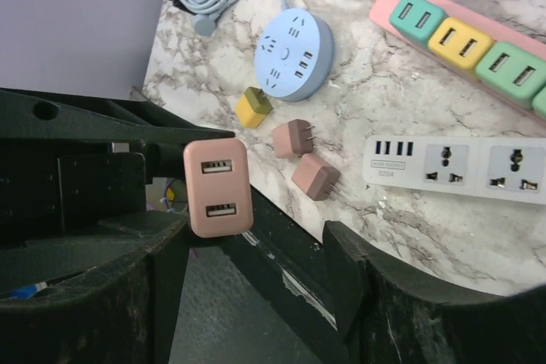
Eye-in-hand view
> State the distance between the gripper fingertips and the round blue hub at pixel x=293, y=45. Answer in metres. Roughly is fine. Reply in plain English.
The separation between the fingertips and the round blue hub at pixel x=293, y=45 measures 0.31 metres.
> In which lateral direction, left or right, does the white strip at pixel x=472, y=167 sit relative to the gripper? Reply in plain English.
To reach the white strip at pixel x=472, y=167, the hand has to go right.
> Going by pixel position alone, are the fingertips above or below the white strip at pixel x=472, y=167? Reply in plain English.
In the photo, the fingertips are below the white strip at pixel x=472, y=167.
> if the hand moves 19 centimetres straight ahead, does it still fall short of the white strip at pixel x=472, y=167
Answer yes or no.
no
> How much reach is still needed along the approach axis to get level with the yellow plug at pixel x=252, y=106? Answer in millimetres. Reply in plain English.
The approach-axis offset between the TCP and the yellow plug at pixel x=252, y=106 is 289 millimetres.
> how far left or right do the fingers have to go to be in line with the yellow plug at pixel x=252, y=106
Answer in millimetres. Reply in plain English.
The sideways correction needed to align the end effector with the yellow plug at pixel x=252, y=106 is 17 millimetres to the left.
